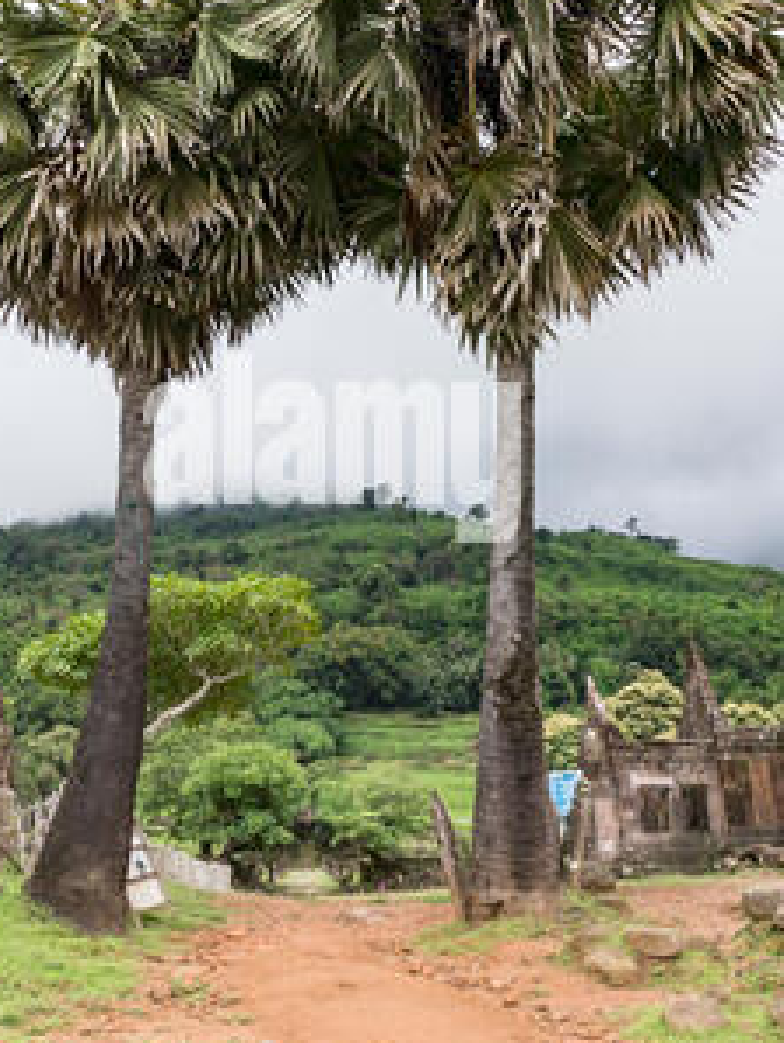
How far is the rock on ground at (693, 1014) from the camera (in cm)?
632.4
